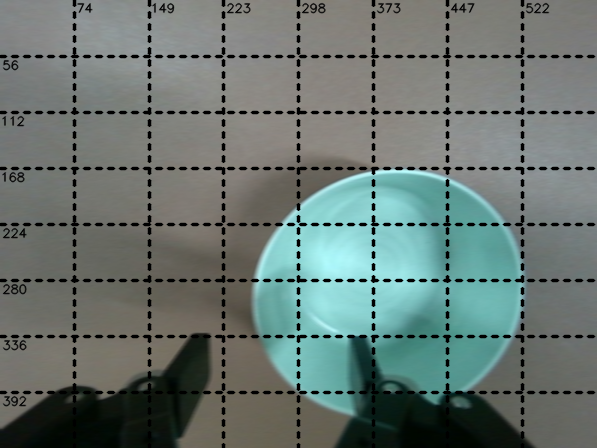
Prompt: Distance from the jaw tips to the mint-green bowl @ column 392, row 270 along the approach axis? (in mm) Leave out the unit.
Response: 43

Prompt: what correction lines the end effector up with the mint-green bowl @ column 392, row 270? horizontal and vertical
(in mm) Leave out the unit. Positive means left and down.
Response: (-61, -34)

